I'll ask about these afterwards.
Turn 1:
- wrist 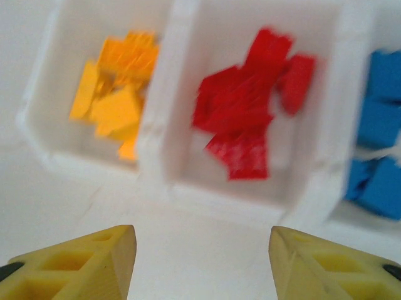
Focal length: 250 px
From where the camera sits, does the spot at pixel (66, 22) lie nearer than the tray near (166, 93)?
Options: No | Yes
No
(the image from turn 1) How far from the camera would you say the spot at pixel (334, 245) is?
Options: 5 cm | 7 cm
7 cm
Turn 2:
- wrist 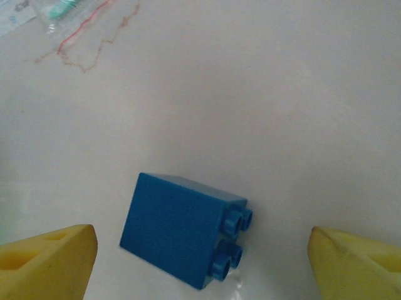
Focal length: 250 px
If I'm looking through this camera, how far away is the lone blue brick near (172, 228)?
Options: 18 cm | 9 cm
9 cm
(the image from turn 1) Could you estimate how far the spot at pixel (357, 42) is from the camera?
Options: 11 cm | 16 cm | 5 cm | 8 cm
16 cm
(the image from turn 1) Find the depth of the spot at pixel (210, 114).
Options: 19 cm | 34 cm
19 cm
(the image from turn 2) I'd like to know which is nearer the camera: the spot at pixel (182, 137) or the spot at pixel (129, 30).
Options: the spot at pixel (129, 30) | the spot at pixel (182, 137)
the spot at pixel (182, 137)
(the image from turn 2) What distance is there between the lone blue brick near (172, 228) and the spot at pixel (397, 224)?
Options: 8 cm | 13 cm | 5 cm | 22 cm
8 cm
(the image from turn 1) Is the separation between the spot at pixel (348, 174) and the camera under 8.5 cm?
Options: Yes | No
No
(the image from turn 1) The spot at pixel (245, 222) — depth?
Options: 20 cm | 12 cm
20 cm
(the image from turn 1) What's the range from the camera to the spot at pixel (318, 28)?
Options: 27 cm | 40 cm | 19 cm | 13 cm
19 cm
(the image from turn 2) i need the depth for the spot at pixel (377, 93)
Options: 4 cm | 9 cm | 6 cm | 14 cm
9 cm
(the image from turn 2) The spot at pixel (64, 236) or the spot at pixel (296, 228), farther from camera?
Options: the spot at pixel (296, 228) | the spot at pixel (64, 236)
the spot at pixel (296, 228)
